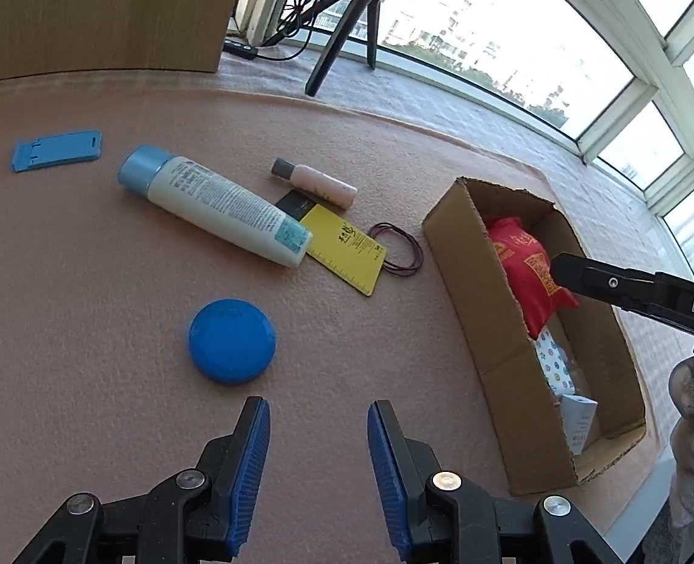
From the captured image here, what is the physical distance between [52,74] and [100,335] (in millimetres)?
337

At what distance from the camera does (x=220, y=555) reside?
2.32 inches

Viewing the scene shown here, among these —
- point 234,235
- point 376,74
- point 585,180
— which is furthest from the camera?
point 585,180

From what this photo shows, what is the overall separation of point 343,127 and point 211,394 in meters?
0.313

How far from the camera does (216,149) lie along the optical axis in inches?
11.52

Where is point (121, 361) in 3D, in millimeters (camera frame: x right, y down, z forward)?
(-124, 43, 177)

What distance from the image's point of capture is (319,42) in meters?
0.491

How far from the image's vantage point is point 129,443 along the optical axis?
15.6cm

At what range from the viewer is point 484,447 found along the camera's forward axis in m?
0.244

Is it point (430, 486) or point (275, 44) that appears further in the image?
point (275, 44)

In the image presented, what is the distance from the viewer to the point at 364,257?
28.8 centimetres

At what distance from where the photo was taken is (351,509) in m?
0.185

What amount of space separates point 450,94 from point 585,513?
67.5 centimetres

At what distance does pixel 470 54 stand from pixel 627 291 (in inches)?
25.31

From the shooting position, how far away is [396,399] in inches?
9.32

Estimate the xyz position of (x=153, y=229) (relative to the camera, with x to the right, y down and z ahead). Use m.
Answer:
(-0.130, -0.037, 0.229)

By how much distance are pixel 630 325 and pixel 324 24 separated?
0.677m

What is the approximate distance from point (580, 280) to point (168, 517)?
0.654ft

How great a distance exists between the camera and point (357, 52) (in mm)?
522

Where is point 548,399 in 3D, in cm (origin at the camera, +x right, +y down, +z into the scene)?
(13.3, 7.3, 21.2)

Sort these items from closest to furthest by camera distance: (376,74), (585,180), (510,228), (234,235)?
(234,235) < (510,228) < (376,74) < (585,180)

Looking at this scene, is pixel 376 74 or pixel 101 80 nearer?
pixel 101 80
